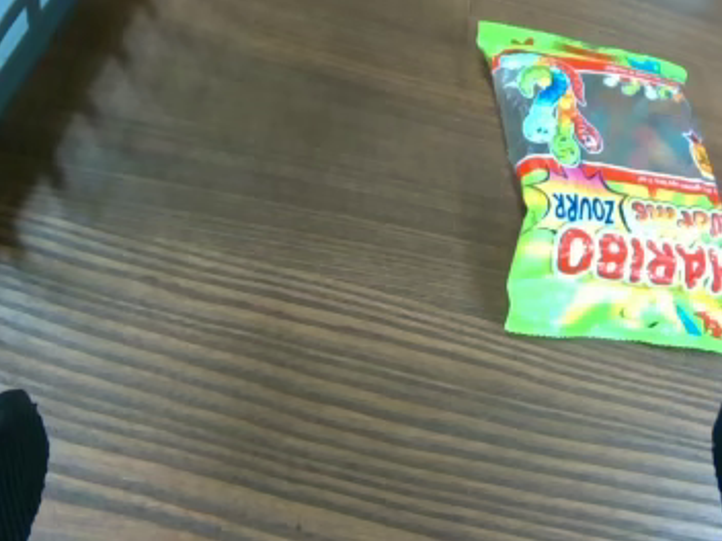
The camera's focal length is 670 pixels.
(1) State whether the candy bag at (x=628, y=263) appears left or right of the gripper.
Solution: I'd say right.
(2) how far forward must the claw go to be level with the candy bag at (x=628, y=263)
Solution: The candy bag at (x=628, y=263) is 19.9cm ahead.
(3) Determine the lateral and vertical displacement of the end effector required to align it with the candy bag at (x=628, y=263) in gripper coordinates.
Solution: Move 11.5cm to the right and 9.9cm down.
